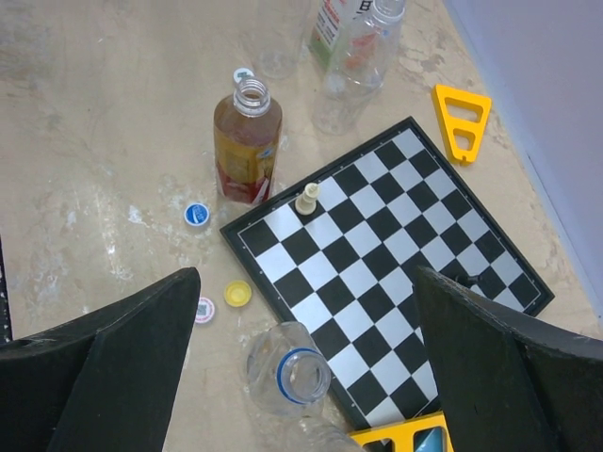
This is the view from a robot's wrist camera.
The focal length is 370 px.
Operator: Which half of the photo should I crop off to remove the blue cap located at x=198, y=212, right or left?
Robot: left
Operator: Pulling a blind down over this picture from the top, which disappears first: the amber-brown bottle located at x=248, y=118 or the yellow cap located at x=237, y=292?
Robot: the amber-brown bottle
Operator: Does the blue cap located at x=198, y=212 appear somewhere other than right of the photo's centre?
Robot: yes
